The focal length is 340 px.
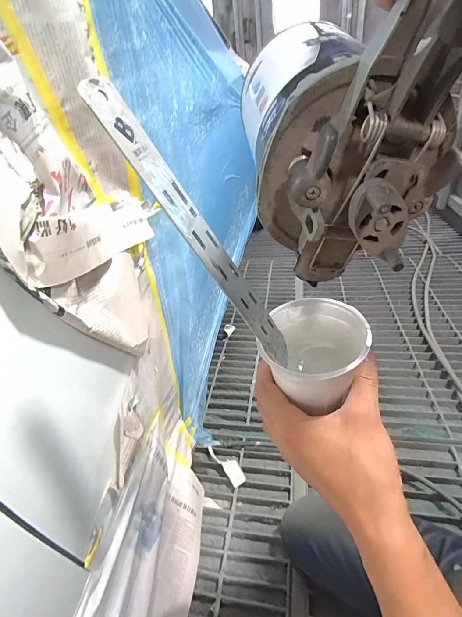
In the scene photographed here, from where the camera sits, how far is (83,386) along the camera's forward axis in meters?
0.386

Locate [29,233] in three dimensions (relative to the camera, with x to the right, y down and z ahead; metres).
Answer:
(-0.172, -0.064, 0.286)

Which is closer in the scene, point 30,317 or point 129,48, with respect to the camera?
point 30,317

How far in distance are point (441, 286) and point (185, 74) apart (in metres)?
1.350

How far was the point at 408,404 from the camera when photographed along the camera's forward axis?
3.270ft

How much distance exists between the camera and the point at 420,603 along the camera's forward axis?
7.31 inches

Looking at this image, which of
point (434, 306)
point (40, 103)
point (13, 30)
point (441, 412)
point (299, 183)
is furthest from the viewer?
point (434, 306)

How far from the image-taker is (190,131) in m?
0.726

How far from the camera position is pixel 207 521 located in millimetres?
792

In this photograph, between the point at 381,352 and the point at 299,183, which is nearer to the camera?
the point at 299,183

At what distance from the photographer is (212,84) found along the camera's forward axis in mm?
874

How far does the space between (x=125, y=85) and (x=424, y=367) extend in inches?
44.72

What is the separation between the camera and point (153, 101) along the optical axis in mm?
500

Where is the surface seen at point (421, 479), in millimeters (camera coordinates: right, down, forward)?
(452, 407, 798)

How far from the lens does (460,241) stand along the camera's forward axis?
5.817 feet

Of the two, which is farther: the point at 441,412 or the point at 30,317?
the point at 441,412

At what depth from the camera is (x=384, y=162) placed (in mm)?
156

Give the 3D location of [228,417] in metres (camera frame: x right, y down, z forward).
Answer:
(-0.007, 0.335, 1.035)

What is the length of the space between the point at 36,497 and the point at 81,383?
11.5 cm

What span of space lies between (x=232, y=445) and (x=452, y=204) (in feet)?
6.078

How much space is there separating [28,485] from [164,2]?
68.8 centimetres

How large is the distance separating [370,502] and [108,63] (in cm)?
48.5

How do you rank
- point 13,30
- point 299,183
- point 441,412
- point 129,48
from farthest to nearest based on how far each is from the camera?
point 441,412
point 129,48
point 13,30
point 299,183
